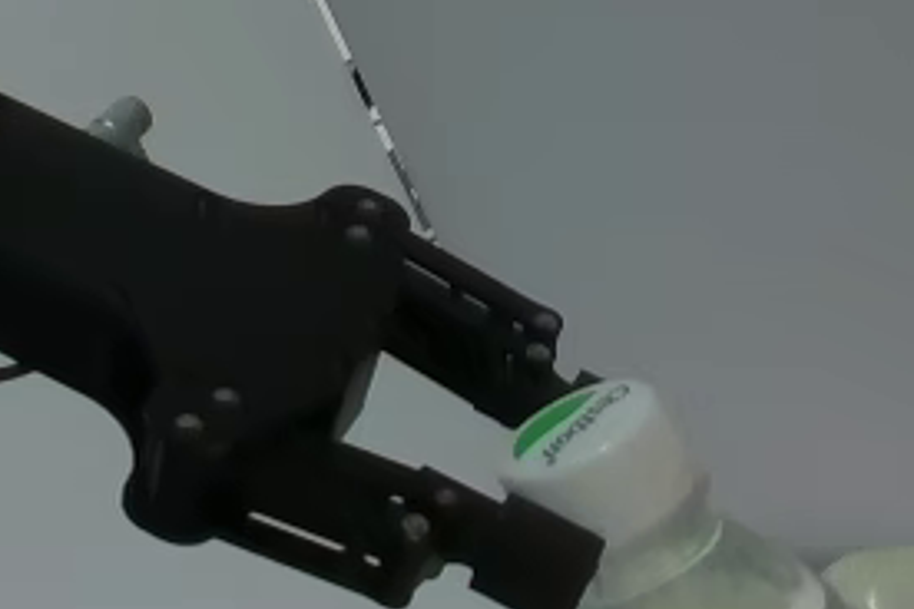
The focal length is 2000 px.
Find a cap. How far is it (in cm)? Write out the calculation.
Position in the image: (604, 458)
Edge pixels: (537, 500), (671, 428)
Size in pixels = √((671 − 537)² + (500 − 428)²) = 152 px
Actual size ≈ 2.9 cm
Depth = focal length × actual size / size in pixels = 2000 × 2.9 / 152 = 38.2 cm
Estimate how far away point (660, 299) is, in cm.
84.2
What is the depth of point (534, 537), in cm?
36.6
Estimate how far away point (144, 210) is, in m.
0.38
